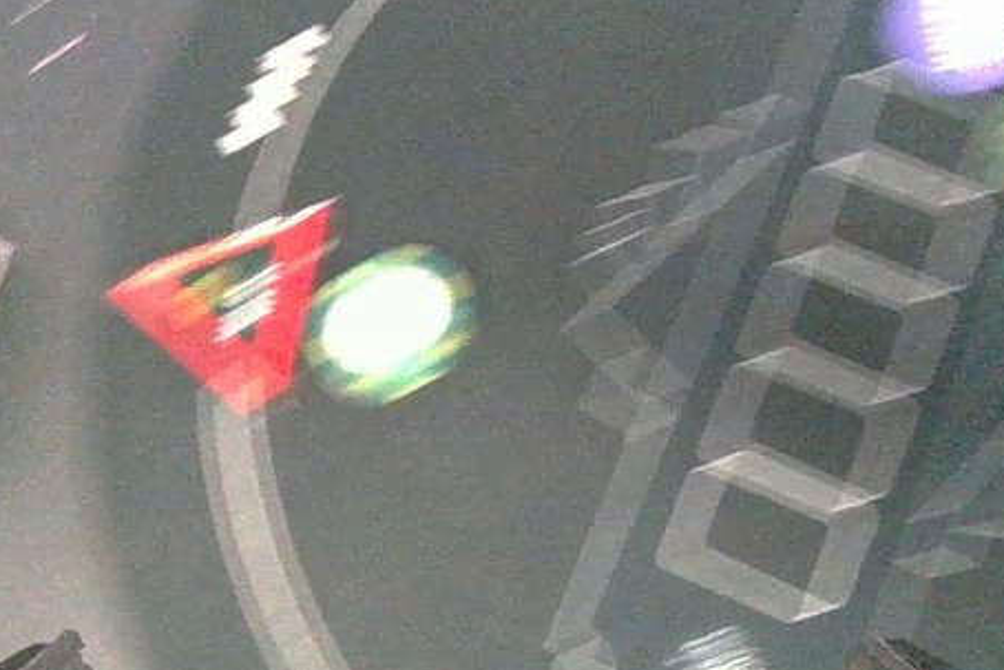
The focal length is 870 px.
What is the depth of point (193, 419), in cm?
27.4
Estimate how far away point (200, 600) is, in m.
0.26
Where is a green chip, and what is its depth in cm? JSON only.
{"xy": [390, 323], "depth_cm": 26.1}
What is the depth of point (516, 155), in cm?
28.4
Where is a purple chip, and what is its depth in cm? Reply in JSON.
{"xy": [976, 16], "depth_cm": 28.0}
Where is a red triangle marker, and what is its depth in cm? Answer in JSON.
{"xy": [233, 297], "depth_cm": 27.0}
